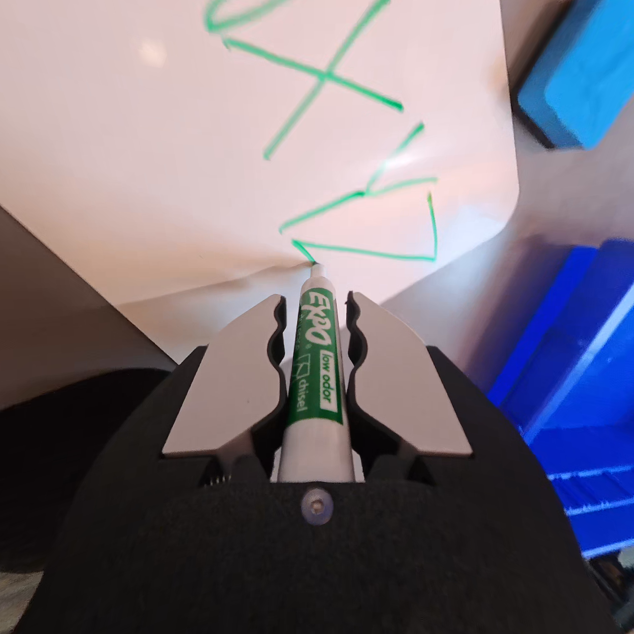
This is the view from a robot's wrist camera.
- far object pixel (283,34) vs pixel (474,121): pixel (474,121)
- farther target (pixel (324,339), pixel (241,286)): pixel (241,286)
- distance between pixel (241,286) and pixel (474,121): 15.2cm
- pixel (281,105) distance from lens: 12.1cm
- camera-to-pixel (182,141) distance: 11.8cm
- pixel (408,17) range from camera: 11.7cm
